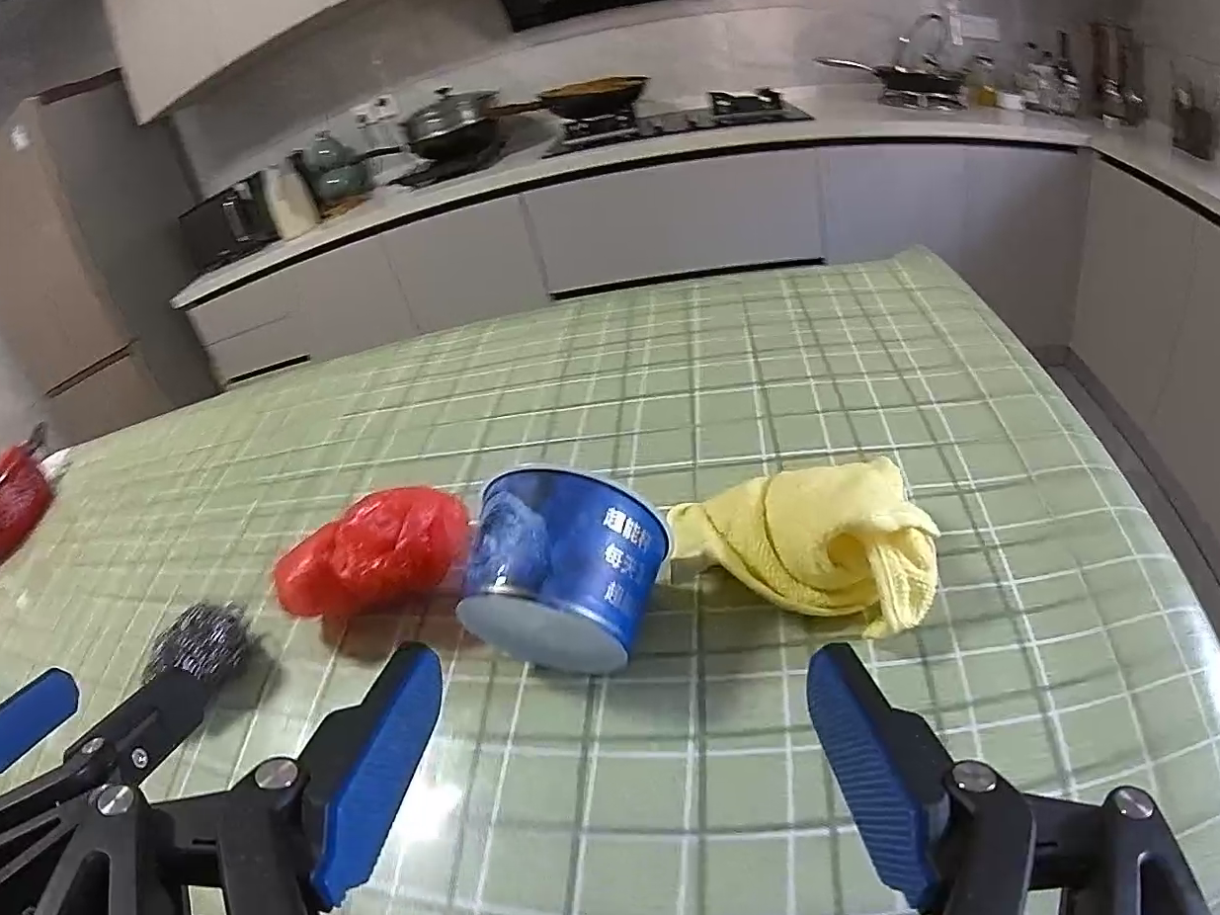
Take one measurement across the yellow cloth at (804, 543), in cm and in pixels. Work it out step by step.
Actual span ≈ 5.8 cm
Edges: (794, 471), (814, 614)
Apparent span = √((814 - 794)² + (614 - 471)²) = 144 px
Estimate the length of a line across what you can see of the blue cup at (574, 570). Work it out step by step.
Actual span ≈ 6.6 cm
Edges: (470, 547), (651, 588)
Apparent span = √((651 - 470)² + (588 - 547)²) = 186 px
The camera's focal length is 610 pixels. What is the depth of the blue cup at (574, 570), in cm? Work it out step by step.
Distance = focal length · actual span / apparent span = 610 · 6.6 / 186 = 21.6 cm
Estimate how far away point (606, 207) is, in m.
1.376
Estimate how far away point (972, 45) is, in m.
1.279
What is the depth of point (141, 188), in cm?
144.5
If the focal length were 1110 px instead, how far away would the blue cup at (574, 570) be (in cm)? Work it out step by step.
Distance = focal length · actual span / apparent span = 1110 · 6.6 / 186 = 39.4 cm
